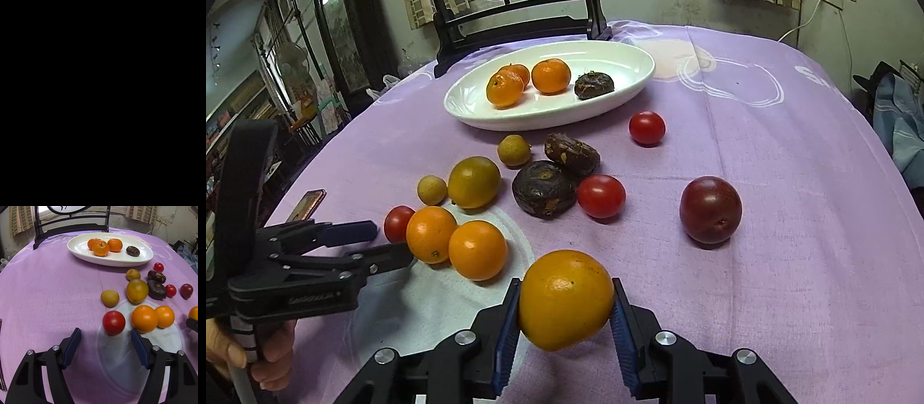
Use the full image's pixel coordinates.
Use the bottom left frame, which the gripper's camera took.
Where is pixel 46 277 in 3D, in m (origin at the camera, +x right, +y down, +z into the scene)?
(-0.118, -0.062, 0.180)

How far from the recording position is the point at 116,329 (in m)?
0.106

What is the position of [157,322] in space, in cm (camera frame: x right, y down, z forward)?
(8.7, 2.7, 11.8)

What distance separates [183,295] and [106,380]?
0.248 m

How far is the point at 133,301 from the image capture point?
0.137 m

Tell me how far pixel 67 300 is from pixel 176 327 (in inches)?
8.01

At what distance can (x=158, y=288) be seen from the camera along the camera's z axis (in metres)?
0.149

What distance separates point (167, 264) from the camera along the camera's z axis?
0.789ft

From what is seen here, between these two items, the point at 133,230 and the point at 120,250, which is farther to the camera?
the point at 133,230

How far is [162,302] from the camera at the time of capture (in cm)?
15.4

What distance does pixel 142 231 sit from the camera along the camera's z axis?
2.539 ft

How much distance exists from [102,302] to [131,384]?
0.415 ft

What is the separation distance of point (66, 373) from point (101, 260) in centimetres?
19.3

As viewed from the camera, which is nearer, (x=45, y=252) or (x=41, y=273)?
(x=41, y=273)

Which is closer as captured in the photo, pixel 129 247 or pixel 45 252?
pixel 129 247

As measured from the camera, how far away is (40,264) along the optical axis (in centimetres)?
20.9

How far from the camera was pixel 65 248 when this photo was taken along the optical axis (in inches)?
9.98
